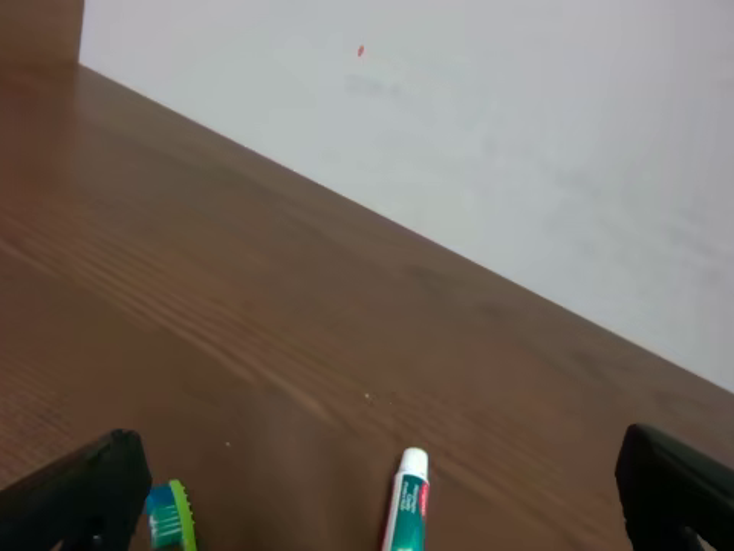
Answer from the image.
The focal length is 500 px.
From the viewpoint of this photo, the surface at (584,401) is 0.466m away.
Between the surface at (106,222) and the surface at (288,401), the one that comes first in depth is the surface at (288,401).
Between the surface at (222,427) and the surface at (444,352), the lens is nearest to the surface at (222,427).
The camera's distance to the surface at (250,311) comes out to 0.387m.
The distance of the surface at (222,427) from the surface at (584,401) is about 0.340m.
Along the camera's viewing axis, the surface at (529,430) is 0.398m out.
